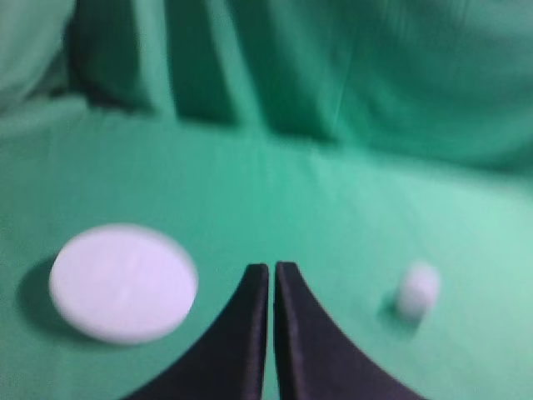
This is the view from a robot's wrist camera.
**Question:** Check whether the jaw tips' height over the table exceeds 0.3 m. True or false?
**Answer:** False

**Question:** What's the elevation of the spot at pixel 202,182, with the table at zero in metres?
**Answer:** Approximately 0.000 m

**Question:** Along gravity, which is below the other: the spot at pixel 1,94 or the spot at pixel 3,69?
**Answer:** The spot at pixel 1,94

